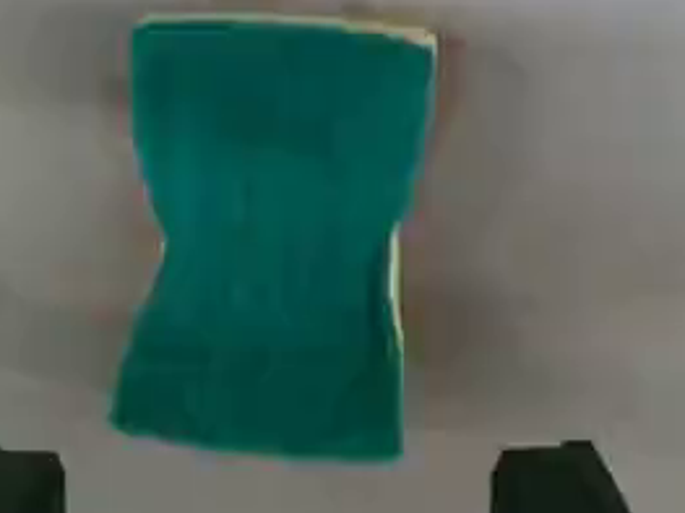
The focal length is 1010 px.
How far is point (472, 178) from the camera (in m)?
0.256
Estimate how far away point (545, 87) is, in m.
0.250
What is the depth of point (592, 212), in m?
0.257
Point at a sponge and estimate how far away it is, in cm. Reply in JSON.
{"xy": [279, 126], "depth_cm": 22.9}
